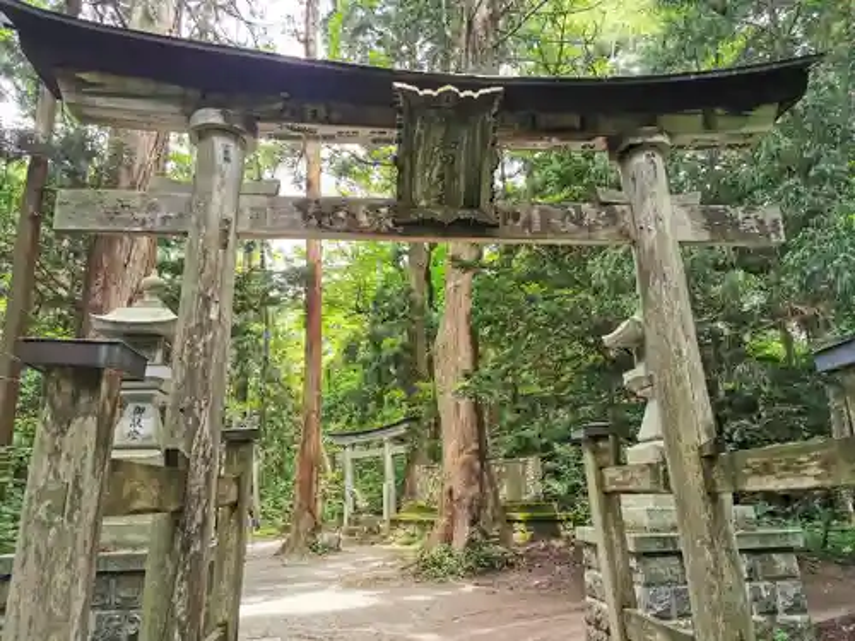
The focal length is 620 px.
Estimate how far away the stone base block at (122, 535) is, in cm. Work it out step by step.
Endpoints: (100, 534), (150, 532)
Actual size ≈ 31.4 cm
Size in pixels = sqrt((150 - 100)^2 + (534 - 532)^2) = 50 px
Depth = focal length * actual size / size in pixels = 620 * 31.4 / 50 = 389.4 cm
